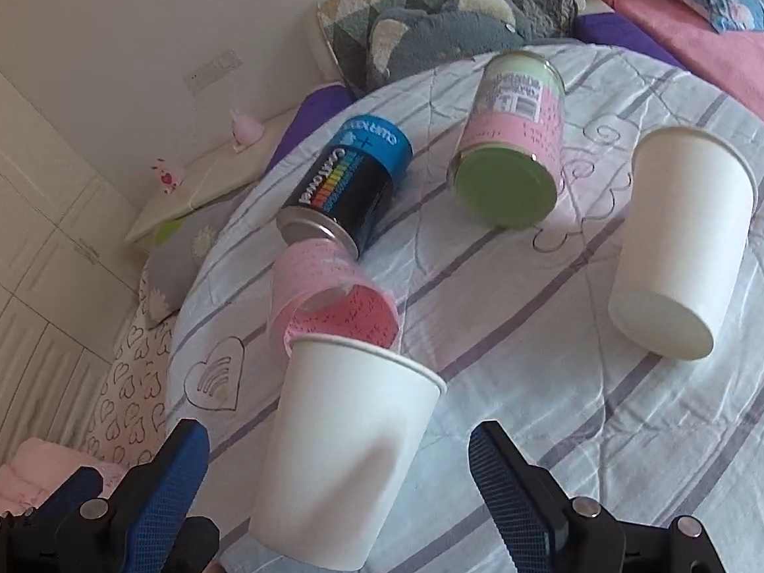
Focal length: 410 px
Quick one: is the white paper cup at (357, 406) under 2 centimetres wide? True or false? False.
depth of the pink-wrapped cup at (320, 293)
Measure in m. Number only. 0.201
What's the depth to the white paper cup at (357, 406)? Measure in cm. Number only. 15.0
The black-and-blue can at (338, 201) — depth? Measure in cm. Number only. 25.8
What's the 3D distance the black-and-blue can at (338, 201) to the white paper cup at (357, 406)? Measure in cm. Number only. 15.4
